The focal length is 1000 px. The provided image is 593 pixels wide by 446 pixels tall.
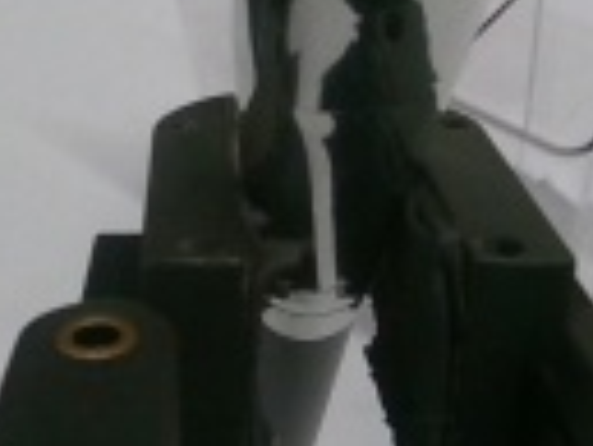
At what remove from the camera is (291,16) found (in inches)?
2.99

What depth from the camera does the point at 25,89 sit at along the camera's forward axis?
0.371 meters

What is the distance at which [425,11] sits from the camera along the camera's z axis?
7.5 cm

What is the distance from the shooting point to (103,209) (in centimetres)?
33.1

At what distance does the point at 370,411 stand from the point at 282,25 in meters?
0.213

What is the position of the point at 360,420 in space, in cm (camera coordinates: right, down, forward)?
(1.7, 5.2, 27.6)

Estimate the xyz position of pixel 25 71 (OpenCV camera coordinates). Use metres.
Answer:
(-0.105, -0.059, 0.378)

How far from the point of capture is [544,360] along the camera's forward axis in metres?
0.079

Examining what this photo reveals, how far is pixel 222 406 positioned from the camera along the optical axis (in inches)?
3.16

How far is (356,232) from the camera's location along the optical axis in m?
0.090

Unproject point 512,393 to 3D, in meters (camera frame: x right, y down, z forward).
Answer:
(0.016, 0.013, 0.080)

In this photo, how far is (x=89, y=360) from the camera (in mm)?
69

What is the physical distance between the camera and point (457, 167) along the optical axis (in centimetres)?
8.9
